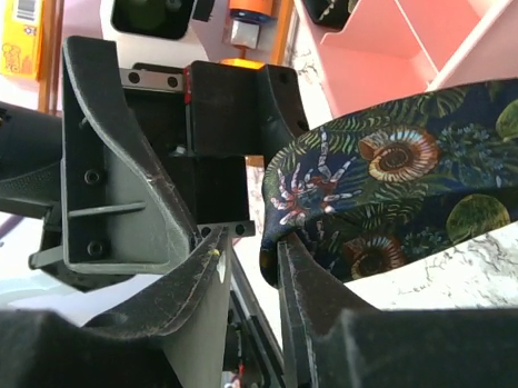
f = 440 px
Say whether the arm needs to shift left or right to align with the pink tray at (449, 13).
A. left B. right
B.
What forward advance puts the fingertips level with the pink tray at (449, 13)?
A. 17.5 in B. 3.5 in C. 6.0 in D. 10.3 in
C.
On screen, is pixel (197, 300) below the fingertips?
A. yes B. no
A.
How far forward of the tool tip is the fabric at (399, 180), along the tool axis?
0.3 in
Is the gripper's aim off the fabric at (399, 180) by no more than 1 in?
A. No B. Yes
A.
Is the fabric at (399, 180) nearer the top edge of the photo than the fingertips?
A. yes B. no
A.
